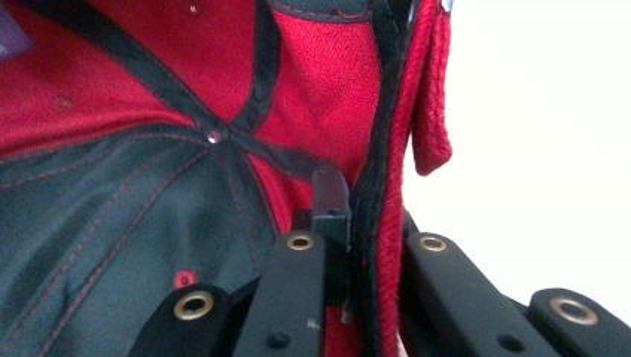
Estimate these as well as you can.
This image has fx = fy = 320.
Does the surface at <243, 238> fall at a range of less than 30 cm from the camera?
yes

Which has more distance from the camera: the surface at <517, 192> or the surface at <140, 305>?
the surface at <517, 192>

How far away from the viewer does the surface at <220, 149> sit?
15.2 cm

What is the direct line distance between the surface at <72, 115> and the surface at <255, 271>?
10.5 cm

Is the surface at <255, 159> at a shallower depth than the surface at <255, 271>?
no

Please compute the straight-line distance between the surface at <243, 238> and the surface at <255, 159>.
3.9 cm

